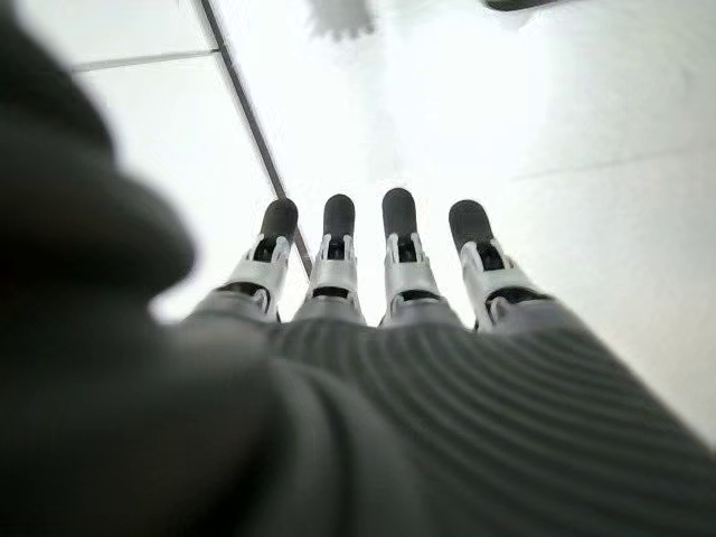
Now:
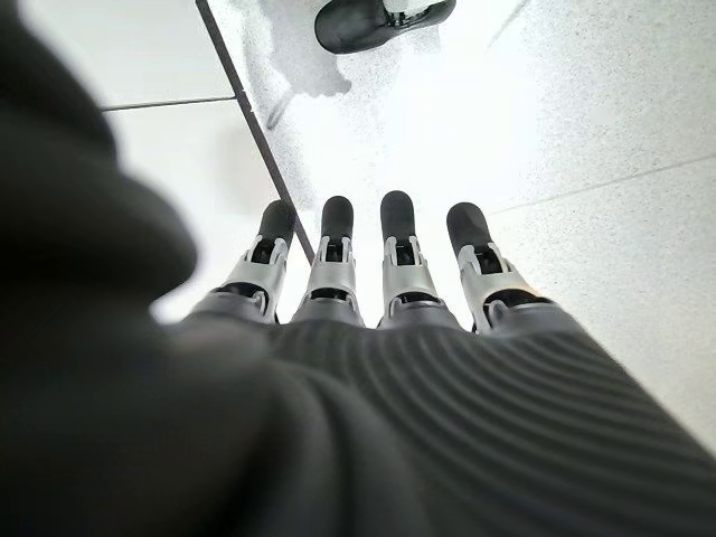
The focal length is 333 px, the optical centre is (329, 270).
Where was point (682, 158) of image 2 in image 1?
[642, 183]
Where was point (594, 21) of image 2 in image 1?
[575, 41]
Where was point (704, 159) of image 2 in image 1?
[663, 186]
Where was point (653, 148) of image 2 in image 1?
[615, 170]
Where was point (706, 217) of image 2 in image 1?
[657, 240]
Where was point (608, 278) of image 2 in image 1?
[558, 284]
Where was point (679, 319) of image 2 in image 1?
[619, 329]
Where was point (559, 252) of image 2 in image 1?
[517, 256]
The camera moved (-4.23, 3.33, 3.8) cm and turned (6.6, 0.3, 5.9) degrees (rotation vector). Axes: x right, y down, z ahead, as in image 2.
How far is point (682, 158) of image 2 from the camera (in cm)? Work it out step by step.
In image 1: (642, 183)
Lens distortion: too large to triangulate
Estimated depth ≈ 38.3 cm
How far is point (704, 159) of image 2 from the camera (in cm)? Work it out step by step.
In image 1: (663, 186)
Lens distortion: too large to triangulate
Estimated depth ≈ 37.9 cm
